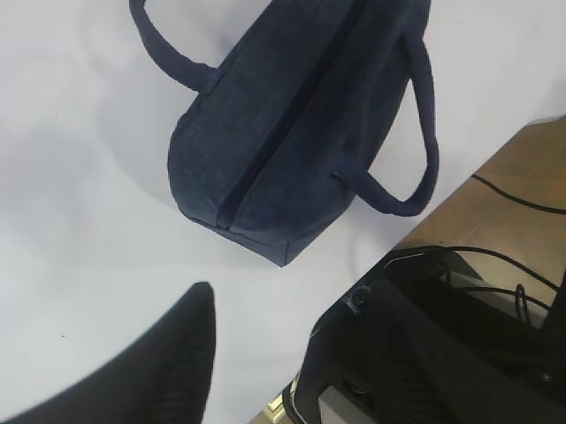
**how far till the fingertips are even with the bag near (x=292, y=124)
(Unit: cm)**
18.5

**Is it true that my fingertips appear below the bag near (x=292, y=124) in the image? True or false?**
true

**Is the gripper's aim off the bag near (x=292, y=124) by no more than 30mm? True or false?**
true

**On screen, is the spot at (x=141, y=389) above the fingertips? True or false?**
false

